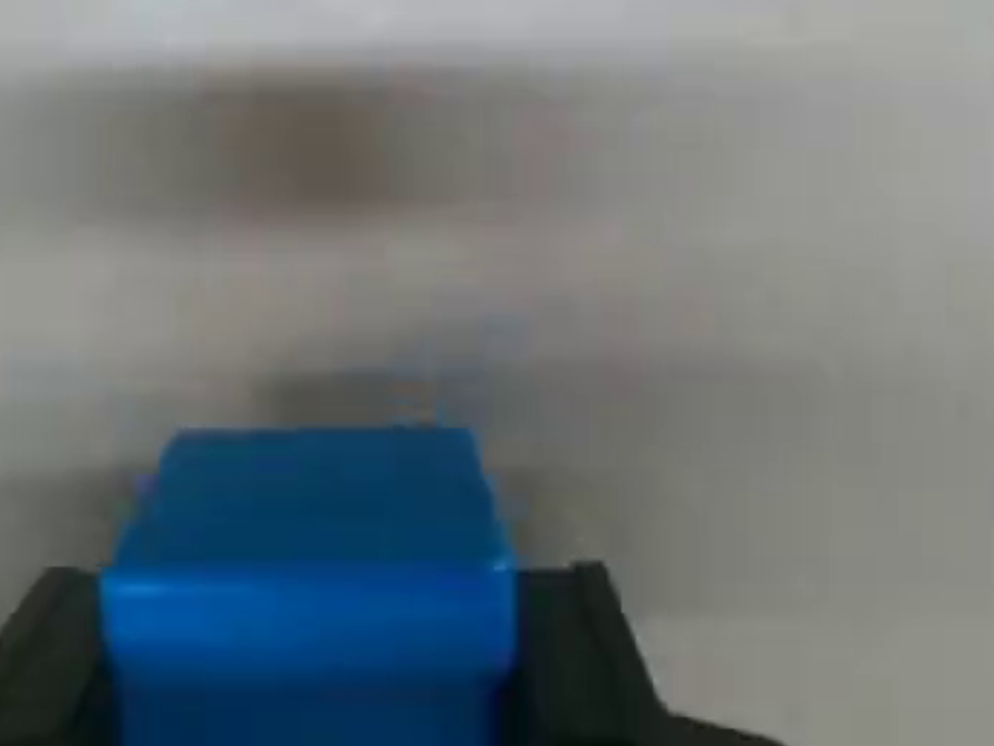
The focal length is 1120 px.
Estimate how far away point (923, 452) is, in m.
0.231
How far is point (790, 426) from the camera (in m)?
0.228
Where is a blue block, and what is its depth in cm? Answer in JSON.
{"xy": [310, 588], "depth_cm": 12.0}
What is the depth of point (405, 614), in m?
0.120
